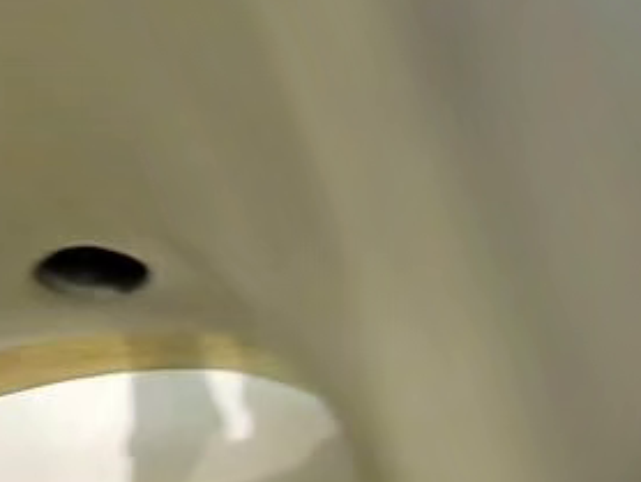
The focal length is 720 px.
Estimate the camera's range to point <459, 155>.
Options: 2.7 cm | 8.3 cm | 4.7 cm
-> 8.3 cm
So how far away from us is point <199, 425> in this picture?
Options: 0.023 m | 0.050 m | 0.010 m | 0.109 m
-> 0.109 m
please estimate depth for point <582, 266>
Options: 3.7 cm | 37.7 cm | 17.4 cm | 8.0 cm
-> 8.0 cm
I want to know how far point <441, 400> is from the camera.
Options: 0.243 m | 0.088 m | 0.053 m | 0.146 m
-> 0.088 m
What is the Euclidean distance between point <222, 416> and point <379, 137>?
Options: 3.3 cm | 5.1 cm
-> 5.1 cm
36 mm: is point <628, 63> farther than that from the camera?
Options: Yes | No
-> Yes
